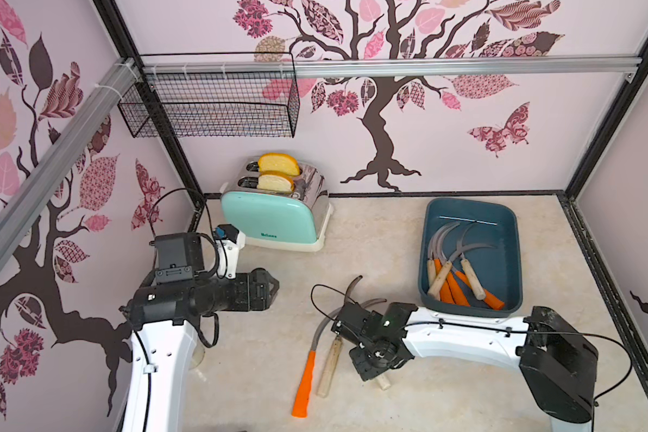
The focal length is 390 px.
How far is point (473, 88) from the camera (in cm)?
102.5
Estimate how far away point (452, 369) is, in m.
0.889
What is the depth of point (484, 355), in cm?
52.7
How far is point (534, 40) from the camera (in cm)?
92.2
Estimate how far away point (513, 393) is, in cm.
86.0
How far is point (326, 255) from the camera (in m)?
1.094
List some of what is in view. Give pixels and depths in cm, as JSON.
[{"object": "wooden handle sickle", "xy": [432, 261], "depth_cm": 105.4}, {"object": "yellow bread slice", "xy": [268, 161], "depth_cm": 102.8}, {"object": "pale bread slice", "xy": [276, 181], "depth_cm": 99.3}, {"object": "black wire basket", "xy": [152, 106], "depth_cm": 99.8}]
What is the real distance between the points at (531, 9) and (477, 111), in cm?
26.7
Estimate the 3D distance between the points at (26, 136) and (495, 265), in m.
1.017
